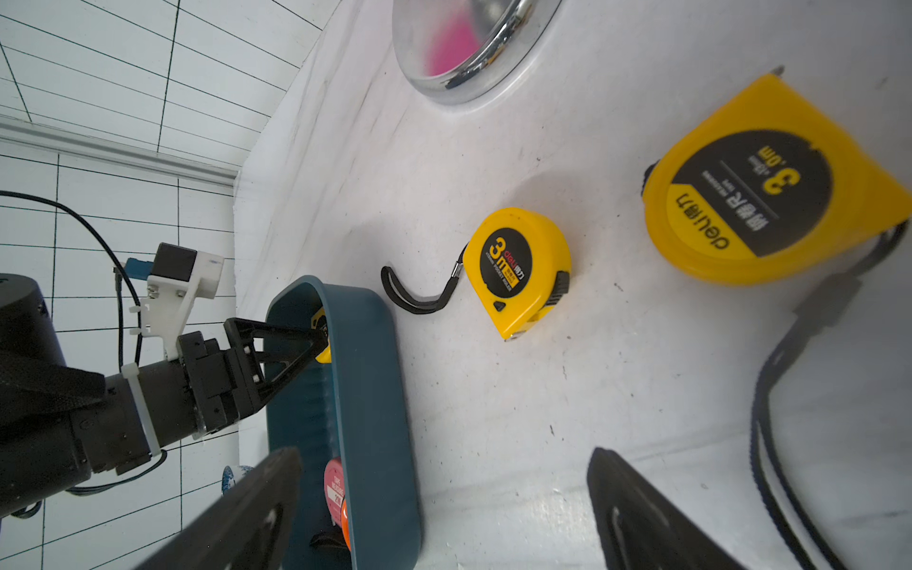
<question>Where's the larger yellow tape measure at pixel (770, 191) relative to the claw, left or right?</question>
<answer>right</answer>
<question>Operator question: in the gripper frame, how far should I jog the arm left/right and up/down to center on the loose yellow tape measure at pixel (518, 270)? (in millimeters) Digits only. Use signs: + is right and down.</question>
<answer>[+37, -22]</answer>
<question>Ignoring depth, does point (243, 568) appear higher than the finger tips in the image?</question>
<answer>no</answer>
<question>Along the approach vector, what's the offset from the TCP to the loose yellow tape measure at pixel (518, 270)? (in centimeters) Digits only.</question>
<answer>8.7</answer>
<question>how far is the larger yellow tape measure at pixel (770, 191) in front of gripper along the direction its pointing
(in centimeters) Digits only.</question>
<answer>4.0</answer>
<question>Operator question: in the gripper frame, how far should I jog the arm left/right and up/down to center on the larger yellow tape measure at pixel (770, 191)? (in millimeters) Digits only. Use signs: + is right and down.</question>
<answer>[+102, -68]</answer>
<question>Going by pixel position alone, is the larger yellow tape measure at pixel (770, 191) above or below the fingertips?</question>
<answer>above</answer>
